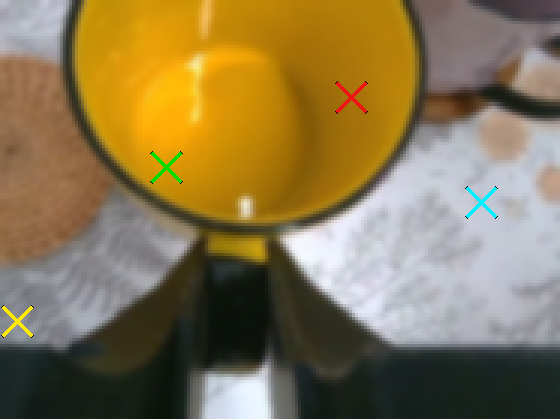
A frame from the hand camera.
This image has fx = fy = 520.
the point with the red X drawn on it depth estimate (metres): 0.16
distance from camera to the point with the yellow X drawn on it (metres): 0.24
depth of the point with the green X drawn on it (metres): 0.17
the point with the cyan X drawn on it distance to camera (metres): 0.29
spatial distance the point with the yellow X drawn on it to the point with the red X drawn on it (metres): 0.19
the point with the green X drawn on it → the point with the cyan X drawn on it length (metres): 0.19
